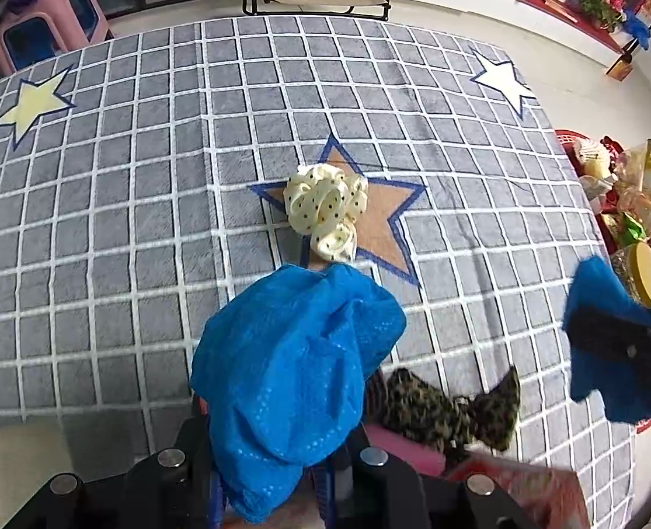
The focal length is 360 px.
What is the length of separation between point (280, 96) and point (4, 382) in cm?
37.6

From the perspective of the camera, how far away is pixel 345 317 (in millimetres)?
89

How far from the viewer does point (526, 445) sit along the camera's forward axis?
0.268 meters

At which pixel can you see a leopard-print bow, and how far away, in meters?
(449, 409), 0.224 meters

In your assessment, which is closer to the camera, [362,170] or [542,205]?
[362,170]

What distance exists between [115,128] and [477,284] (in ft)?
1.235

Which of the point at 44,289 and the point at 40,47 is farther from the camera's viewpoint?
the point at 40,47

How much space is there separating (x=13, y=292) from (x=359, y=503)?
1.044ft

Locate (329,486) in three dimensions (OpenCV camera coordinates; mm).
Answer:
(2, 49, 70)

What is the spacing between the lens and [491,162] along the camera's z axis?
14.41 inches

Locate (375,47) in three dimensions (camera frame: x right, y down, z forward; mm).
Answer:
(72, -271, 389)

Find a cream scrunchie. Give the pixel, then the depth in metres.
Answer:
(326, 211), 0.250 metres

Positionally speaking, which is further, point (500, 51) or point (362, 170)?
point (500, 51)

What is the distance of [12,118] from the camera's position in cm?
27.2

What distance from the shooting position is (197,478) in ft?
0.211

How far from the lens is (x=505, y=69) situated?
0.440 meters

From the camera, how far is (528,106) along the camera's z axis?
422 mm

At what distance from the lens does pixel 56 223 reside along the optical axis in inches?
9.86

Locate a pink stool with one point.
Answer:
[46,27]

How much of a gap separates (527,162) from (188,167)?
384mm
